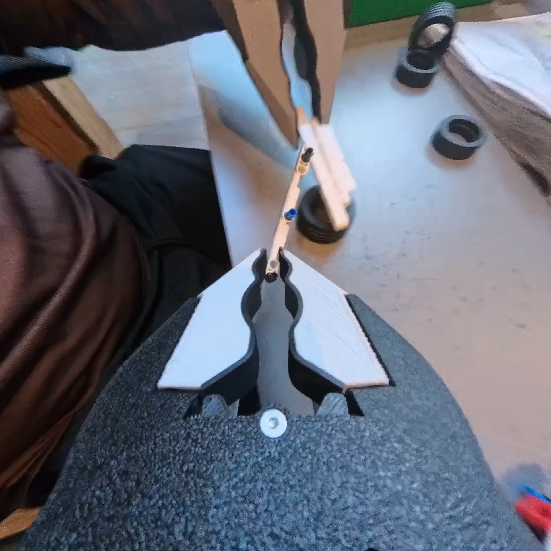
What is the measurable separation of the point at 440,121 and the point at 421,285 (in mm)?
186

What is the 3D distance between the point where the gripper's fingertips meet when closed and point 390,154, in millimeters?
165

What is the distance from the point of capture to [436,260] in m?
0.182

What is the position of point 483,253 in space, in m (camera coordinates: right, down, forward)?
(0.165, -0.018, 0.183)

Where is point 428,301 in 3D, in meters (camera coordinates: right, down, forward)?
(0.113, 0.019, 0.170)

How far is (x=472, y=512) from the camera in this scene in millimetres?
40

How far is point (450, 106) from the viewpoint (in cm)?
24.4

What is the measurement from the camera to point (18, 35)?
233mm

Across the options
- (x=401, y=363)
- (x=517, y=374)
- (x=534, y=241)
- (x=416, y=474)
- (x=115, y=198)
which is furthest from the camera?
(x=115, y=198)

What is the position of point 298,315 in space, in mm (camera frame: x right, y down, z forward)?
(9, 15, 89)

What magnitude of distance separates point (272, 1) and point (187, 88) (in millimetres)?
1538

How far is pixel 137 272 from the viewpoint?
0.849 ft

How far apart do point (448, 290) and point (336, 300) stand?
13.0cm

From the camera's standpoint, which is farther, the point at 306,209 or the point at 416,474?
the point at 306,209

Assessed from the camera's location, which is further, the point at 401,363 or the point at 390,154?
the point at 390,154

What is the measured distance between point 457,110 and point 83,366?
437 mm

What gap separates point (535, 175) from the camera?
0.693 ft

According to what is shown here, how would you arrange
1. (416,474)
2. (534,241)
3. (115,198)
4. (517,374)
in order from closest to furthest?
(416,474) < (517,374) < (534,241) < (115,198)

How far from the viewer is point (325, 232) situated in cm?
17.3

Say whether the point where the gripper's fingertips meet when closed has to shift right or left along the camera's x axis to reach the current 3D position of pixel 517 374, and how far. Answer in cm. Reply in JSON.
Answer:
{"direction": "right", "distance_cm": 15.9}

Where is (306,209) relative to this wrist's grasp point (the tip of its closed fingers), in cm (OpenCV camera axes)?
(2.4, -3.5, 2.1)

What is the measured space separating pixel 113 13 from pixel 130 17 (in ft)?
0.050

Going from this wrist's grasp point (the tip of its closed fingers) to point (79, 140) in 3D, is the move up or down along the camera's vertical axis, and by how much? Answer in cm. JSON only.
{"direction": "up", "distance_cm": 36.2}

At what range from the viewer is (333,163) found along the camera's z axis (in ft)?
0.539

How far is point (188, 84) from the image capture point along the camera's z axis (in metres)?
1.305

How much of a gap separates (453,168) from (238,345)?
256mm

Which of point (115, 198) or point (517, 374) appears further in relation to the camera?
point (115, 198)
